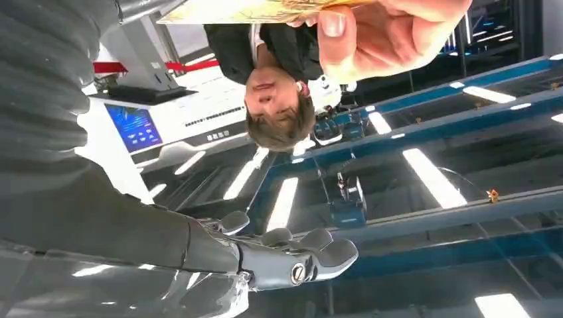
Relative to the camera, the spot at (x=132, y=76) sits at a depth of 1.22m.
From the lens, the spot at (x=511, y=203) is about 2.07m away.
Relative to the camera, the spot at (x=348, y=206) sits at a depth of 2.19m.
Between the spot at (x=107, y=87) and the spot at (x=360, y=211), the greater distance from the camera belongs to the spot at (x=360, y=211).
